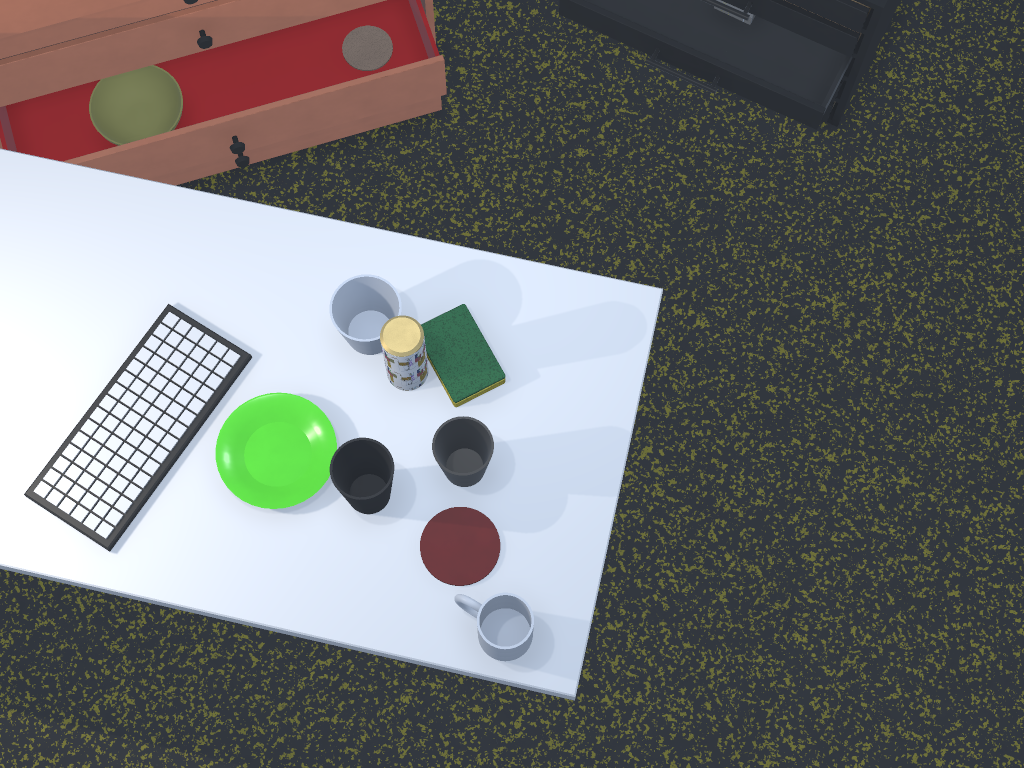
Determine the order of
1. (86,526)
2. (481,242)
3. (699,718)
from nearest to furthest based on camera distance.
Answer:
(86,526), (699,718), (481,242)

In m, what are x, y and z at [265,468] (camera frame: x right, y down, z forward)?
(-0.307, 0.105, 2.126)

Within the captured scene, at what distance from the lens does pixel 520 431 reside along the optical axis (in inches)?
84.55

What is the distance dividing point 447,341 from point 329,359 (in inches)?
6.06

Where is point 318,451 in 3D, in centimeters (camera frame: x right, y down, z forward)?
(-24.1, 8.4, 212.9)

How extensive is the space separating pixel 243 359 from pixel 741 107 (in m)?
1.490

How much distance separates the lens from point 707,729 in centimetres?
292.9

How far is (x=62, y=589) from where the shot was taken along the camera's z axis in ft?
9.860

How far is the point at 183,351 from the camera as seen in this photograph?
85.16 inches

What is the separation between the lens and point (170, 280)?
2213 mm

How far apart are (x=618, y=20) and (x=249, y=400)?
4.237 feet

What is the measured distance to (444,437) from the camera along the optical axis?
6.824 ft

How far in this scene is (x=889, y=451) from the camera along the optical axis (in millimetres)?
3094

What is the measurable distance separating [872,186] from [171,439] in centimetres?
165.7

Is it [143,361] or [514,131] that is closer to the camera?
[143,361]

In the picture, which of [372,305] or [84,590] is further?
[84,590]

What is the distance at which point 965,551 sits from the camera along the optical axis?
3.034 m
